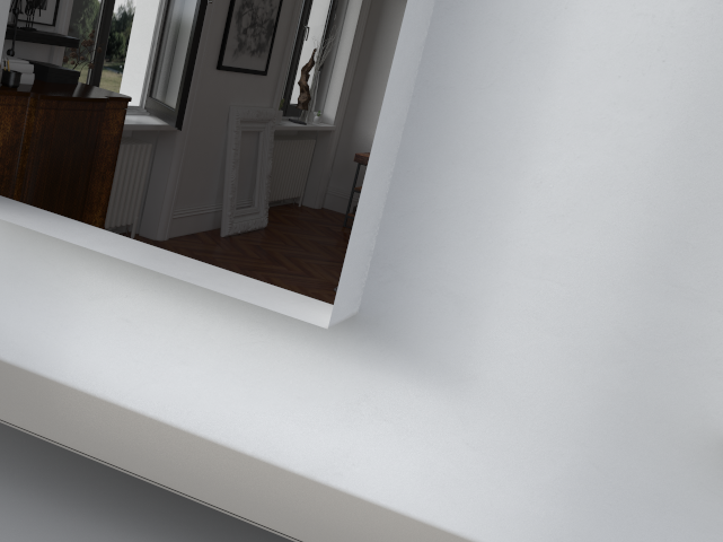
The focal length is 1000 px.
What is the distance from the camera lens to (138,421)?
386cm

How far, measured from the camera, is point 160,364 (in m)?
3.79

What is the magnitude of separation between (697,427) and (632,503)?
0.33m

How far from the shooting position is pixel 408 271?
3424mm

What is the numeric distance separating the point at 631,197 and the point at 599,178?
0.11 meters

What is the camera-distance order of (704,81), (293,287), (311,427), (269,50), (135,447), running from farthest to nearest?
(269,50)
(293,287)
(135,447)
(311,427)
(704,81)

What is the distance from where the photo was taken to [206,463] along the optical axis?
12.4ft

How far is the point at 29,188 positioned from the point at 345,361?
2.10 metres

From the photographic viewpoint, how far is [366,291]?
3485 millimetres

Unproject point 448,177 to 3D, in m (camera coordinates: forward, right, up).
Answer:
(3.34, 0.29, 0.31)

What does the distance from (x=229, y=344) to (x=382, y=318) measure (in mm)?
606

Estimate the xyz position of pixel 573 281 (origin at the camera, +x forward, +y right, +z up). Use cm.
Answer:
(325, 69, -3)

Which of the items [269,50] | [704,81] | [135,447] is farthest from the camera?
[269,50]

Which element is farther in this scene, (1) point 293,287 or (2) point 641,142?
(1) point 293,287

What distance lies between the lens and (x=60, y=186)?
197 inches

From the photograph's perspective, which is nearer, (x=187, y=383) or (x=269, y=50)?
(x=187, y=383)

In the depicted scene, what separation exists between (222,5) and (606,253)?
16.4ft

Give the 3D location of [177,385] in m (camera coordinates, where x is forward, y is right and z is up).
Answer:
(3.78, -0.69, -0.43)

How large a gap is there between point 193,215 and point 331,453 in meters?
4.68

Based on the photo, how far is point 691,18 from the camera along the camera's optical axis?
302cm

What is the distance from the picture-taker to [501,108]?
3.25 m

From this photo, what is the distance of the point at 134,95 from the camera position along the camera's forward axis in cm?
749

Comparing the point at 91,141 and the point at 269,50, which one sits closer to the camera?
the point at 91,141
